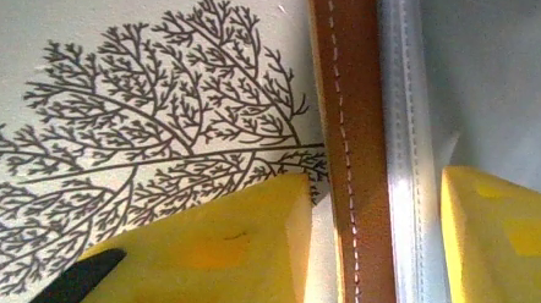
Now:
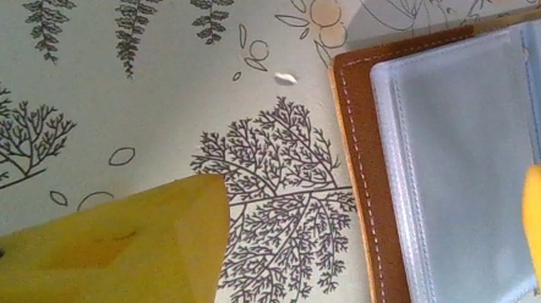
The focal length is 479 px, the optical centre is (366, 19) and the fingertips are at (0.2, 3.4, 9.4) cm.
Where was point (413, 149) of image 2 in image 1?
[432, 98]
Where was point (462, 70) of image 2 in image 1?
out of view
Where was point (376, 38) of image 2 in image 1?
out of view
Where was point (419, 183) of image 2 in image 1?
[435, 152]
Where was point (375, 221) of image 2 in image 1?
[356, 207]
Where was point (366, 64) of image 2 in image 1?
out of view
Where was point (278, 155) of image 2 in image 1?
[198, 90]
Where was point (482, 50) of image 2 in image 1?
out of view
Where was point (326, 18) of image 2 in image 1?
out of view
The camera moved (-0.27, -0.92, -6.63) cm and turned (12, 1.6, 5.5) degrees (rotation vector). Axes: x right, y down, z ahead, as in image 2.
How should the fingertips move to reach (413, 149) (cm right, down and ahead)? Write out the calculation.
Match in image 1: (432, 98)
Lens distortion: small
Corrected for the turn = (432, 98) rotated by (-12, -1.6, -5.5) degrees = (434, 199)
Disparity in y = 199 - 149 = 50 px
Pixels from centre = 199 - 19 = 180 px
Depth = (focal length × move down - pixels from centre × move ahead) / disparity = (479 × (-0.92) - 180 × (-6.63)) / 50 = (-440.68 - (-1193.4)) / 50 = 752.72 / 50 = 15.1 cm
Right of the camera = (x - centre x) × depth / focal length = (413 - 366) × 15.1 / 479 = 1.5 cm
Down from the camera = (y - centre y) × depth / focal length = (149 - 19) × 15.1 / 479 = 4.1 cm
Offset = (right, down, depth) - fingertips = (1.5, 4.1, 15.1) - (0.2, 3.4, 9.4) = (1.3, 0.7, 5.7) cm
Between the fingers? no
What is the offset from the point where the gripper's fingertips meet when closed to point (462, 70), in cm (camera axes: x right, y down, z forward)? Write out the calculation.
Match in image 1: out of view, so can't triangulate
Depth ≈ 16.0 cm
Right of the camera = (x - centre x) × depth / focal length = (462 - 366) × 16.0 / 479 = 3.2 cm
Down from the camera = (y - centre y) × depth / focal length = (70 - 19) × 16.0 / 479 = 1.7 cm
Offset = (right, down, depth) - fingertips = (3.2, 1.7, 16.0) - (0.2, 3.4, 9.4) = (3.0, -1.7, 6.6) cm
Between the fingers? no
